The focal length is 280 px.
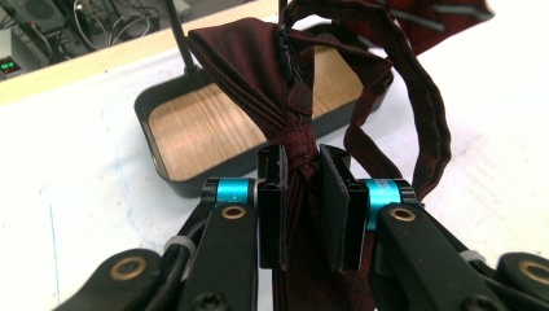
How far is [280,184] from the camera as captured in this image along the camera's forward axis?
0.244 ft

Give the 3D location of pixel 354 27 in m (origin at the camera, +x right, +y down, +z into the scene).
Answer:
(0.071, -0.115, 0.251)

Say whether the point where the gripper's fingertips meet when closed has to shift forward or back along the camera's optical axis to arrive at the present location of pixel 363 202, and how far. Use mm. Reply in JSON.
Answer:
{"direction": "back", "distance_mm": 41}

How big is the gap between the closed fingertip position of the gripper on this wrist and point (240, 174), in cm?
10.5

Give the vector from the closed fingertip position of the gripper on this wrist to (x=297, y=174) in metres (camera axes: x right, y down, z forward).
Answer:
(-0.002, -0.001, -0.019)

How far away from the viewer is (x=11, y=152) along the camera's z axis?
0.793ft

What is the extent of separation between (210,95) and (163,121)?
47mm

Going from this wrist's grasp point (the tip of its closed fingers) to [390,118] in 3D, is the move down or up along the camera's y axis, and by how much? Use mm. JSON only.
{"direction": "up", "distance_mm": 40}

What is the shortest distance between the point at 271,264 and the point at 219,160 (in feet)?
0.494

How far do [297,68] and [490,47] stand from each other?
30.1 cm

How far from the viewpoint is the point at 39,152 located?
24.0cm

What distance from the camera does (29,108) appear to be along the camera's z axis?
26.8 cm

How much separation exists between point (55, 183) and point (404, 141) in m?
0.287

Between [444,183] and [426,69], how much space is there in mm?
126

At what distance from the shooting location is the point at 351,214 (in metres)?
0.073

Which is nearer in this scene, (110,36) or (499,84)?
(499,84)

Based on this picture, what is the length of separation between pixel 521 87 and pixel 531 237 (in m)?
0.149

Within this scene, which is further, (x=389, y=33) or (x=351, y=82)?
(x=351, y=82)

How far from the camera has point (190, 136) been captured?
232mm

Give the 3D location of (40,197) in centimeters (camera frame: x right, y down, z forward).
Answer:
(-18.3, 3.3, 21.8)

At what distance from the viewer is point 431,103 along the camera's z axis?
9.5 cm

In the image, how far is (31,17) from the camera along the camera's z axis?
3.548 feet

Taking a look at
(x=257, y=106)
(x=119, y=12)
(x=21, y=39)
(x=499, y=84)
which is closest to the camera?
(x=257, y=106)

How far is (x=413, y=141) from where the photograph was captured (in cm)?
23.3

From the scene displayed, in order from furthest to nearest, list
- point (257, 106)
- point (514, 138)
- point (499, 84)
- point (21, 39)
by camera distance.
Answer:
point (21, 39)
point (499, 84)
point (514, 138)
point (257, 106)

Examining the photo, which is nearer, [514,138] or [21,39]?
[514,138]

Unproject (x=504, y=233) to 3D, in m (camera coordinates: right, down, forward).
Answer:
(0.157, 0.054, 0.191)
